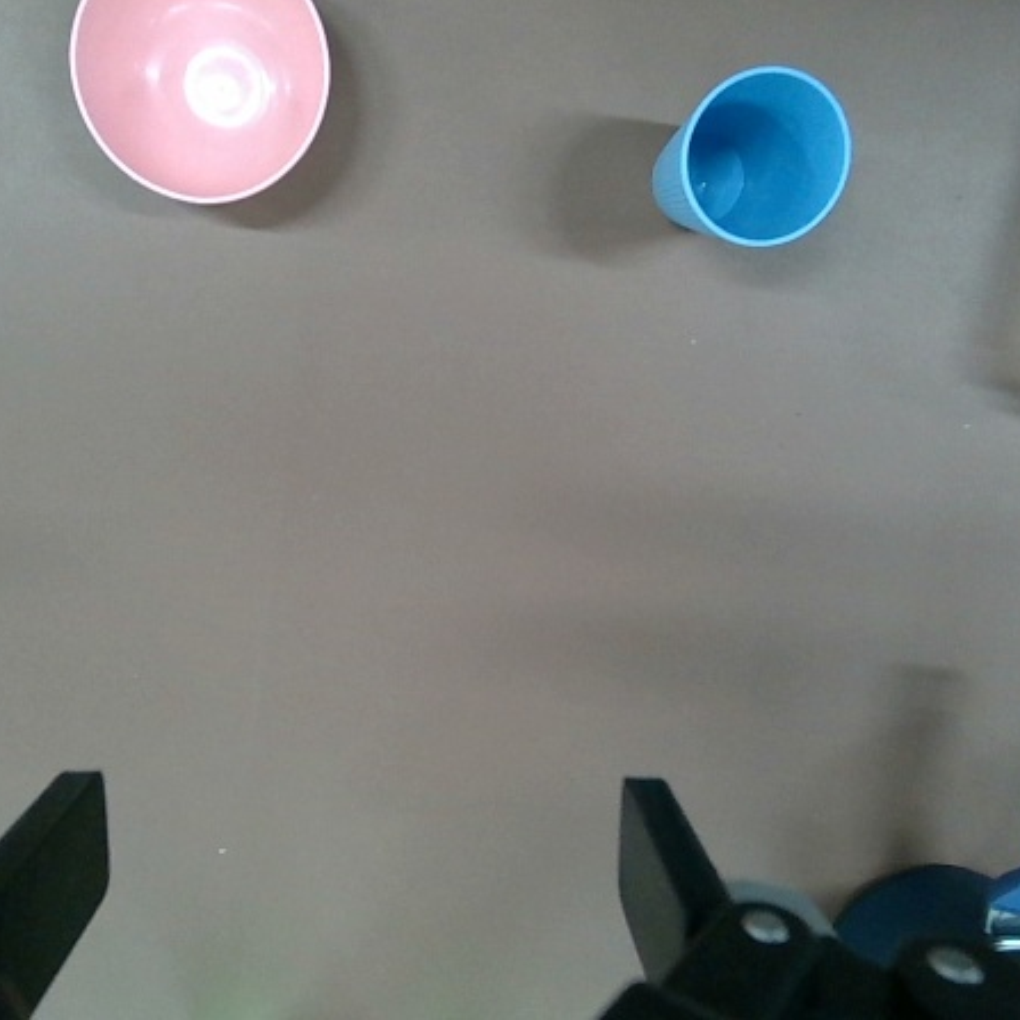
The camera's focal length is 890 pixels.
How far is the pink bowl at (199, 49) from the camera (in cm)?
46.9
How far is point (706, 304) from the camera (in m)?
0.546
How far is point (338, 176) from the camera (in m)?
0.525
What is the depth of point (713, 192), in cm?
53.1
